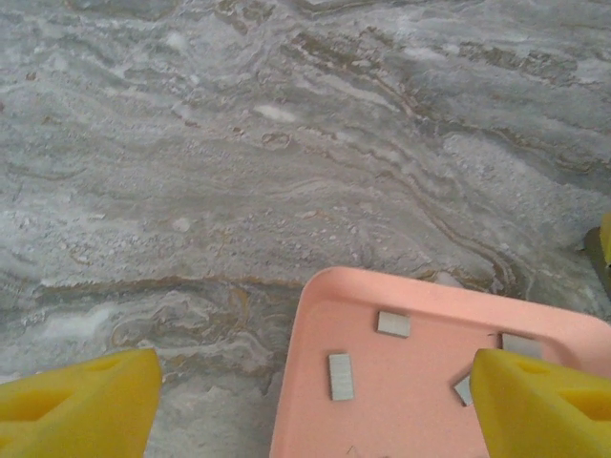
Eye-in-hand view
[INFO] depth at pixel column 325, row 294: 22.3 cm
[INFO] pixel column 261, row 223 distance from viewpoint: 25.1 cm
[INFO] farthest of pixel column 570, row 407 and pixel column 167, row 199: pixel column 167, row 199
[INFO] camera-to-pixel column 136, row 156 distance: 26.1 cm
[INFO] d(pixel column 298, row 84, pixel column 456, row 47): 16.4 cm
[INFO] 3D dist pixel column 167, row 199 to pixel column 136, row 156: 4.2 cm
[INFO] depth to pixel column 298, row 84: 30.7 cm
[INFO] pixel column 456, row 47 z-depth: 35.2 cm
